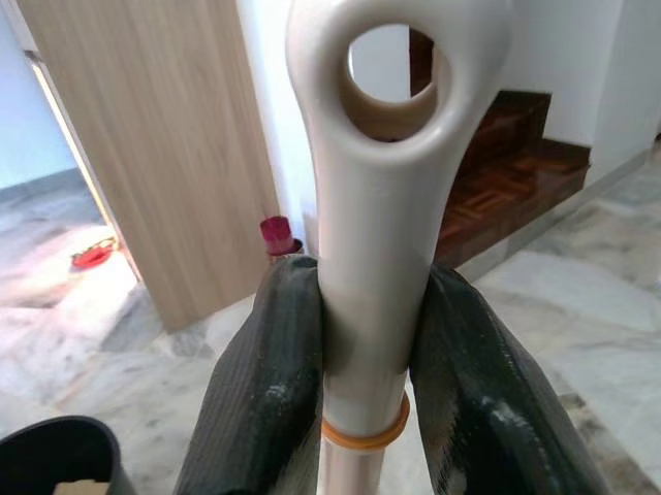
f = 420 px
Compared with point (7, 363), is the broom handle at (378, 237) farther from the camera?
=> no
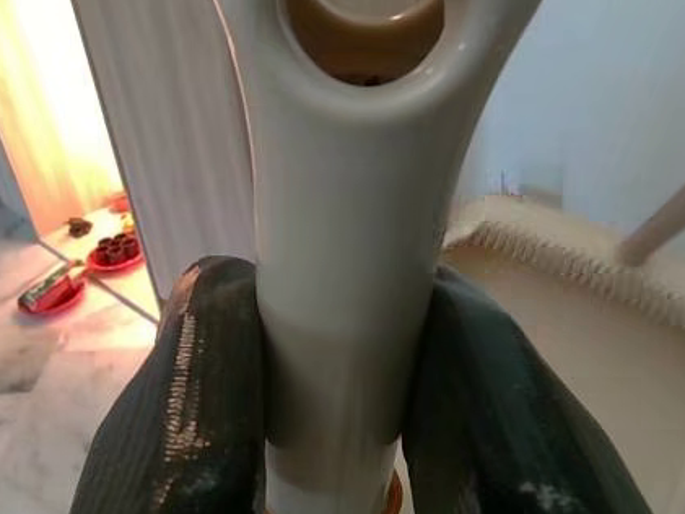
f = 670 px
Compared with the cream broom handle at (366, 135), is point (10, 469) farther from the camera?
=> yes
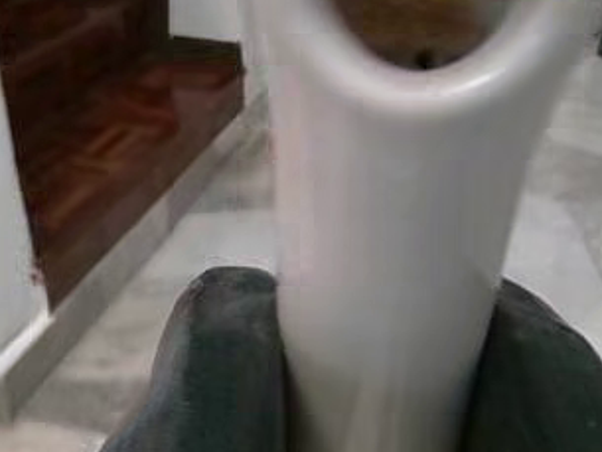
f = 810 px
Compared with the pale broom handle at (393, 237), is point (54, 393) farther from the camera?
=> yes
